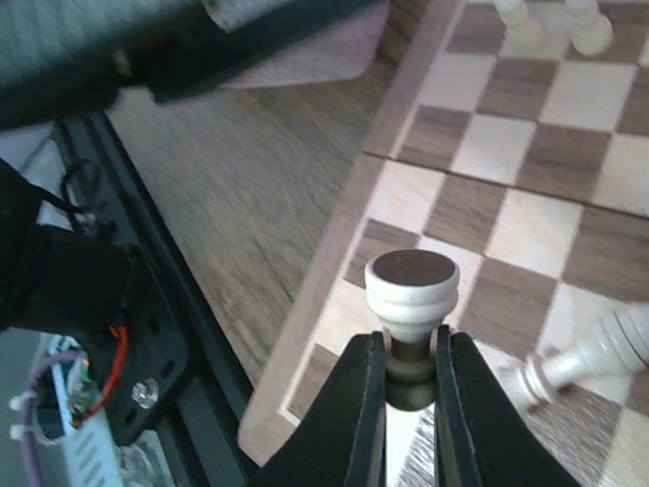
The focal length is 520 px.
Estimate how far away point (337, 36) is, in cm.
29.7
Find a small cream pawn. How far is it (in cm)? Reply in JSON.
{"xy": [592, 31], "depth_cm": 20.2}
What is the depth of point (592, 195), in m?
0.19
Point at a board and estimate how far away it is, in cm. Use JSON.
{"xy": [582, 184], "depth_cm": 18.9}
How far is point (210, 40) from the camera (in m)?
0.12
